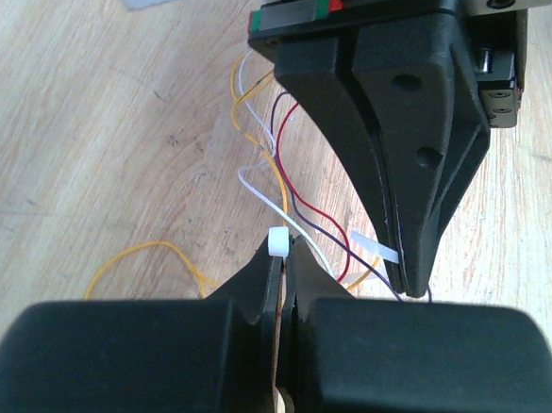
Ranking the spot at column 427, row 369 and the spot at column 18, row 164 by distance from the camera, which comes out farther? The spot at column 18, row 164.
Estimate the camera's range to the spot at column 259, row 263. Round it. 11 centimetres.
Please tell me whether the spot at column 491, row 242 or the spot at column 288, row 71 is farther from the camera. The spot at column 491, row 242.
